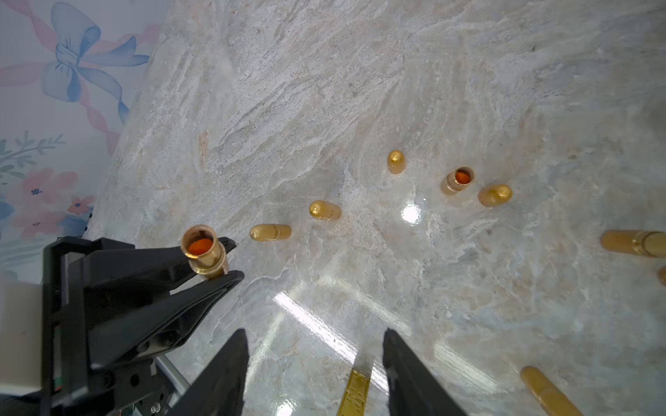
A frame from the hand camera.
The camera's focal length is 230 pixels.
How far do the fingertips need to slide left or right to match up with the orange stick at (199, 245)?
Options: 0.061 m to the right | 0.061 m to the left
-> 0.061 m to the left
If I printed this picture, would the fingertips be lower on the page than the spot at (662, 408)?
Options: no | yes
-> no
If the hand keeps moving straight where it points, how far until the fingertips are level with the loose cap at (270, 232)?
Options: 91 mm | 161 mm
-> 161 mm
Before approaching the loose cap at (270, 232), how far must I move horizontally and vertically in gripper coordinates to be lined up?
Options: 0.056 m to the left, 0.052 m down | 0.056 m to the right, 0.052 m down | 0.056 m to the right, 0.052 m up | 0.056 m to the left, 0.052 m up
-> 0.056 m to the left, 0.052 m down
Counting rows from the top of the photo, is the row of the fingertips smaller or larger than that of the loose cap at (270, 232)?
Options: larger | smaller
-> larger
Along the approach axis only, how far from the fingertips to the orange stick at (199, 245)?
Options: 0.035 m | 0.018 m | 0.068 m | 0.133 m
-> 0.035 m
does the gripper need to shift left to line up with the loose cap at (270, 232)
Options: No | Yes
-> Yes
